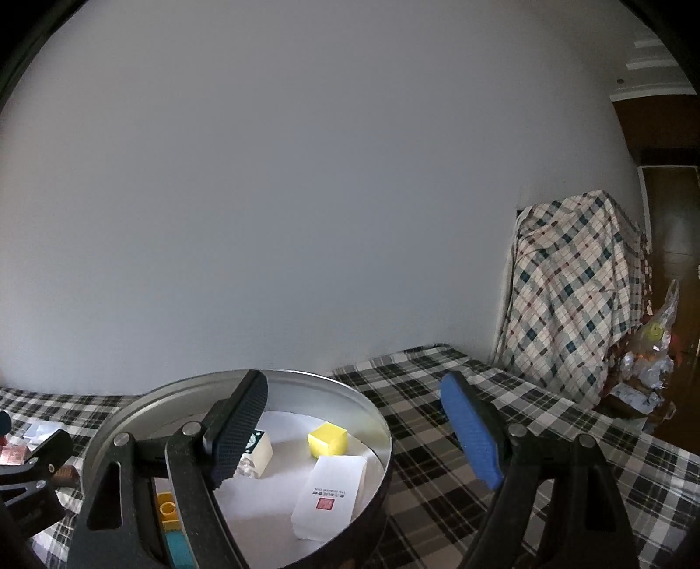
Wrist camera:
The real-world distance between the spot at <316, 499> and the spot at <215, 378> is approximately 19.4 cm.
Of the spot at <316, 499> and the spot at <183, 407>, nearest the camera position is the spot at <316, 499>.
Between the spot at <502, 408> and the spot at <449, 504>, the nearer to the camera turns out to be the spot at <449, 504>.
